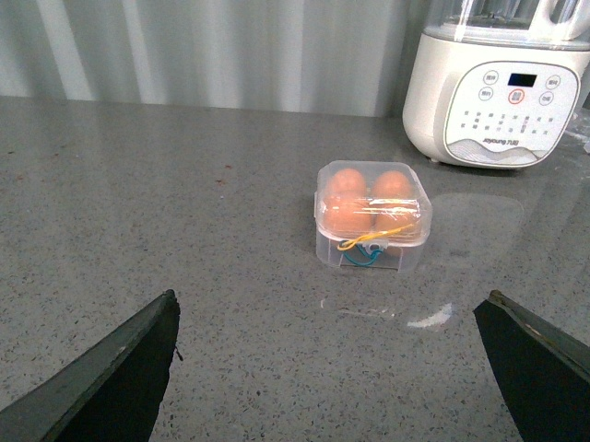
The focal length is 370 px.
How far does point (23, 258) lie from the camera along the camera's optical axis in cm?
32.3

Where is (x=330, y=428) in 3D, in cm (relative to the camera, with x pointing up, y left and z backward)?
(-11.6, -2.1, -21.0)

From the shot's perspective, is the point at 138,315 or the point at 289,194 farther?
the point at 289,194

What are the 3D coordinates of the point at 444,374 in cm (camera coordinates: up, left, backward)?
(-9.8, -10.0, -24.3)

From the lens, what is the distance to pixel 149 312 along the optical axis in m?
0.087

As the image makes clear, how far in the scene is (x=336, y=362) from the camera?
24.7 cm

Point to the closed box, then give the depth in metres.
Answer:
(373, 222), 0.308 metres

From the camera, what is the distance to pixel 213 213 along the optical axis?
1.316 feet

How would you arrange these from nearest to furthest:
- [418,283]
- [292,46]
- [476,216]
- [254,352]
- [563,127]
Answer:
[254,352] → [418,283] → [476,216] → [563,127] → [292,46]

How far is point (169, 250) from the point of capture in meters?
0.342

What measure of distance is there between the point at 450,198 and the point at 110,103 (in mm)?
674

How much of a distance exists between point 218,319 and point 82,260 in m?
0.147

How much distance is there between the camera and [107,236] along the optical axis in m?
0.356

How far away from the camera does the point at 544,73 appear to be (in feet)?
1.438

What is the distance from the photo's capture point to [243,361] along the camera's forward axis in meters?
0.244

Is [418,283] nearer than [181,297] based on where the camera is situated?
No

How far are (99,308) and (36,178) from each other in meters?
0.274

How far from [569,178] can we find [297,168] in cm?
40.0
